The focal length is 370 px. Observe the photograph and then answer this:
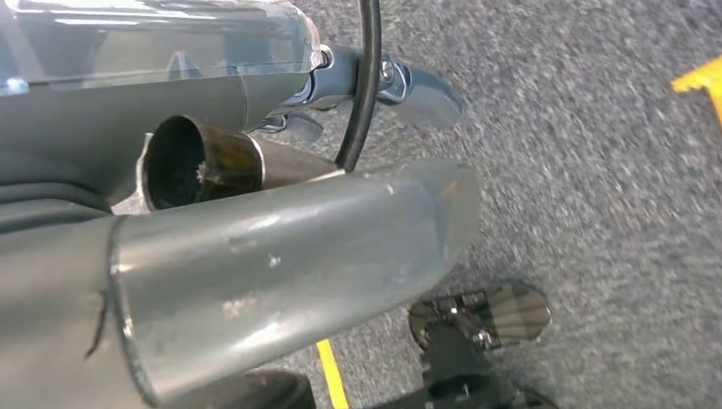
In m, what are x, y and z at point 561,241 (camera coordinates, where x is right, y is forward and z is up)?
(0.333, 0.609, -0.067)

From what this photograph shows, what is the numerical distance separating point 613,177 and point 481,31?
33.9 centimetres

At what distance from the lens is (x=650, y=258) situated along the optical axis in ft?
1.815

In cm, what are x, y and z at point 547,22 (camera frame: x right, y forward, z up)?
(31.4, 61.6, 30.3)

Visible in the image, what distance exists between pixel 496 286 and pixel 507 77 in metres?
0.373

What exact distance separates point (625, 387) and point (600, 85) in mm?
477

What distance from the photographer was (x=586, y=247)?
59.3 centimetres

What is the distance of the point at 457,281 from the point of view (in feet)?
2.266

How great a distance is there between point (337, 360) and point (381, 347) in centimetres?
11.8

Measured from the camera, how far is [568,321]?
0.604 meters

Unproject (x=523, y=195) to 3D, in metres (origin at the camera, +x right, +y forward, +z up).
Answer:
(0.281, 0.636, 0.010)

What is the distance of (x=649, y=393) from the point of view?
55.5 cm

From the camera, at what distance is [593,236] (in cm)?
58.8

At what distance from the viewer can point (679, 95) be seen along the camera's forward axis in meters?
0.536

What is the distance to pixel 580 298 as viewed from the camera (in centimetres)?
59.6

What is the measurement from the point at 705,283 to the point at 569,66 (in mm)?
381

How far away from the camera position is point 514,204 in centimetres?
64.3

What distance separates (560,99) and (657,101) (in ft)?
0.430
